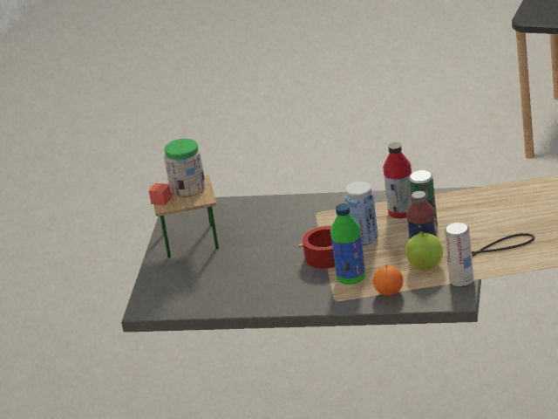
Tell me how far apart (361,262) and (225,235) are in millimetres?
400

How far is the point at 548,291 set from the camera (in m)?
5.814

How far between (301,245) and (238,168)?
1.912 metres

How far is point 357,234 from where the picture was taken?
4.531 metres

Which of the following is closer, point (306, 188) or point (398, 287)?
point (398, 287)

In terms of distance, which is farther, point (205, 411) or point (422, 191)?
point (205, 411)

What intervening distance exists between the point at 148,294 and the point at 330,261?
408 mm

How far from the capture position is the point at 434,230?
4625mm

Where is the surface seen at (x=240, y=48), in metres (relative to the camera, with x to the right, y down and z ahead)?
(-0.136, -0.562, 7.374)

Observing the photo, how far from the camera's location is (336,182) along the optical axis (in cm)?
647.9

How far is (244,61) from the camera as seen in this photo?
23.888ft

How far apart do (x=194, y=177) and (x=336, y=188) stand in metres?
1.764

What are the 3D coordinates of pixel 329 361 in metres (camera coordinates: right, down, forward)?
(0.134, 0.408, 5.657)

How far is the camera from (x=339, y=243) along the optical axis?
4531 millimetres

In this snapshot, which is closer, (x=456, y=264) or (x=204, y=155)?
(x=456, y=264)

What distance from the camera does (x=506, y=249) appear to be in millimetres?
4619

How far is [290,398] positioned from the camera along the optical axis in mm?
5534
